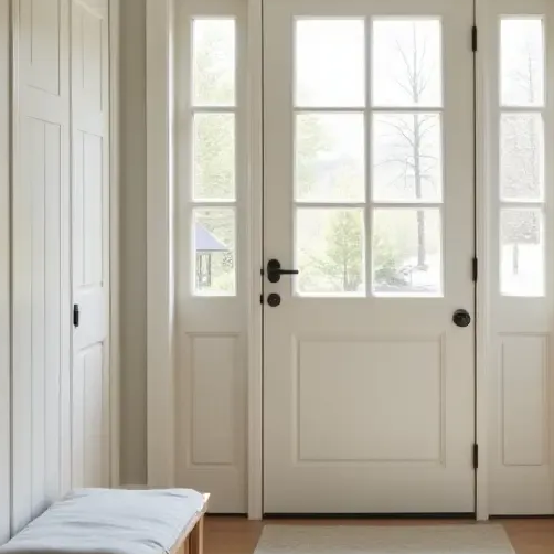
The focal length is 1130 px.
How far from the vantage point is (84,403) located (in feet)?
12.7

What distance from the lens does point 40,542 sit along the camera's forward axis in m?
2.72

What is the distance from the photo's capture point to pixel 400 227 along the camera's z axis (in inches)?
174

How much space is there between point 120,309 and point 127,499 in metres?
1.37

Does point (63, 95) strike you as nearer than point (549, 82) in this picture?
Yes

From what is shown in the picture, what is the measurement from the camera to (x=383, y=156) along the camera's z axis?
4.42 meters

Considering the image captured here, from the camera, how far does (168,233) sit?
443cm

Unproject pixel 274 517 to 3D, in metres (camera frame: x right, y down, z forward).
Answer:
(-0.01, 0.96, 4.50)

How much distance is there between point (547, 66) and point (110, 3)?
5.61ft

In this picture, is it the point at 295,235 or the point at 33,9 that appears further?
the point at 295,235

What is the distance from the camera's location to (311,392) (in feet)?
14.7

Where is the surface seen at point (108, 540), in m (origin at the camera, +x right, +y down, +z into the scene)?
(-0.40, 0.63, 2.74)

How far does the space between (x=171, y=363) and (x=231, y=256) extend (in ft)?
1.58

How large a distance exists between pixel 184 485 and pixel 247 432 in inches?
12.8

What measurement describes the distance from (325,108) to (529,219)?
0.92m

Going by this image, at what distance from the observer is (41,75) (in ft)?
10.9

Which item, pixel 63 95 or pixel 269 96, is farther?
pixel 269 96

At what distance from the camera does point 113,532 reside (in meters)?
2.81

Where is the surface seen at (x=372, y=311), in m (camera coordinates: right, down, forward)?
(0.38, 0.14, 4.44)

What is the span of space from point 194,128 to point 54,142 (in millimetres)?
1131

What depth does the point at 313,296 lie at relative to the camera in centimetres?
446
